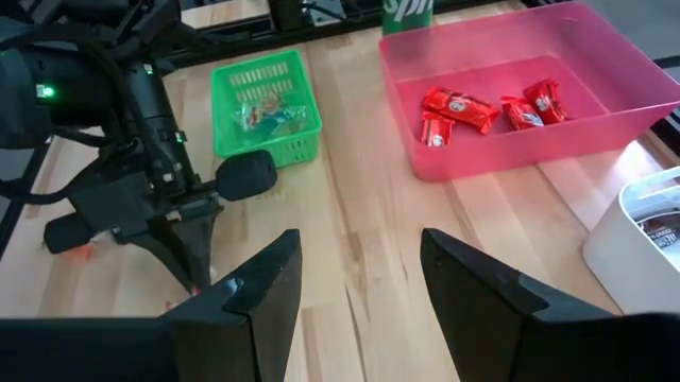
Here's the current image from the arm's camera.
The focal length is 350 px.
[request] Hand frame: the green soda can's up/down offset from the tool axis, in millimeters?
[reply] up 102 mm
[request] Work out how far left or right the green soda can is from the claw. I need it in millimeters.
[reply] right 77 mm
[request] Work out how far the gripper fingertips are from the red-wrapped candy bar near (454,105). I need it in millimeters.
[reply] 337 mm
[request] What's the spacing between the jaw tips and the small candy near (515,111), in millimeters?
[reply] 348 mm
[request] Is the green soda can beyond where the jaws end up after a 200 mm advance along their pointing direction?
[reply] yes
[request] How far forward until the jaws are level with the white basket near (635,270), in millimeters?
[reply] 112 mm
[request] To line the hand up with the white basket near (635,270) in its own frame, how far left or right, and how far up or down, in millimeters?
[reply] right 201 mm, down 84 mm
